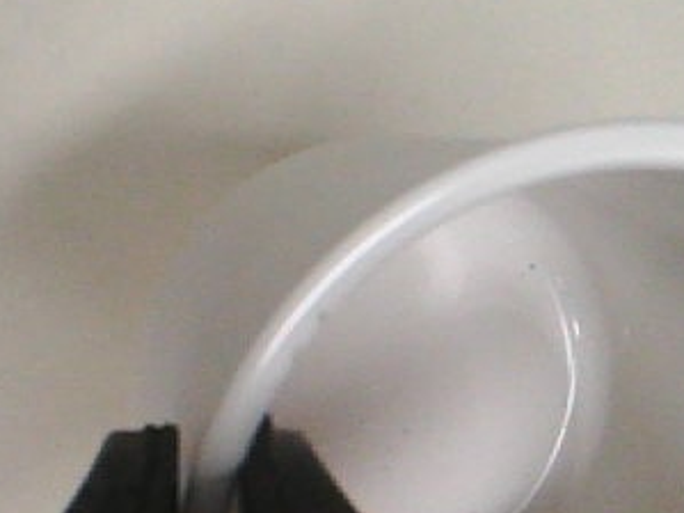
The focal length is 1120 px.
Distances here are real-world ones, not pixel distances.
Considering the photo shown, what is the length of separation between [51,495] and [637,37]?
170 mm

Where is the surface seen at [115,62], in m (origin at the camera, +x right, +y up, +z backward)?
(-0.050, 0.043, -0.242)

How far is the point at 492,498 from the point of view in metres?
0.20

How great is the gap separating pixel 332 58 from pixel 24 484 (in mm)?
115

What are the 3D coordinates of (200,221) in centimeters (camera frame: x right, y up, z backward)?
(-3.1, 0.8, -24.3)

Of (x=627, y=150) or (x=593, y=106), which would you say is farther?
(x=593, y=106)

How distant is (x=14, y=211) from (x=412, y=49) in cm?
9.7

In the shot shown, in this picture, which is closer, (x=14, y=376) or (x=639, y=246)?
(x=639, y=246)

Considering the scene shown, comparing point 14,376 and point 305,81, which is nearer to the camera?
point 14,376

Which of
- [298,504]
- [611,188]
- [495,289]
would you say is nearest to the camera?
[298,504]

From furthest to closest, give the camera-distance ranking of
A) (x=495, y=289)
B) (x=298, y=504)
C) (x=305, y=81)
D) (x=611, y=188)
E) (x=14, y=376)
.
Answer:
(x=305, y=81) > (x=14, y=376) > (x=495, y=289) > (x=611, y=188) > (x=298, y=504)

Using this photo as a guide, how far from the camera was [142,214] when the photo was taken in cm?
24.1

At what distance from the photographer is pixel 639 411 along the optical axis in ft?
0.63

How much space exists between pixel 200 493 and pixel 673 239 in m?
0.09

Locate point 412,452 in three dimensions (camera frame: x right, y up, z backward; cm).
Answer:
(1.2, -3.4, -19.9)

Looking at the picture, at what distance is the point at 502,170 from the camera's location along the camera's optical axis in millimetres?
109

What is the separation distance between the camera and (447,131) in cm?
26.0

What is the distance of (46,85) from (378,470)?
0.11 meters

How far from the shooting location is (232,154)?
0.811 feet

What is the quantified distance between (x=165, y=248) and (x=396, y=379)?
0.07 m

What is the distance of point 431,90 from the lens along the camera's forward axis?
0.26 meters

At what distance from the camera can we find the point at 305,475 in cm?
10.7

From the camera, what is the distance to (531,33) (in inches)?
10.54
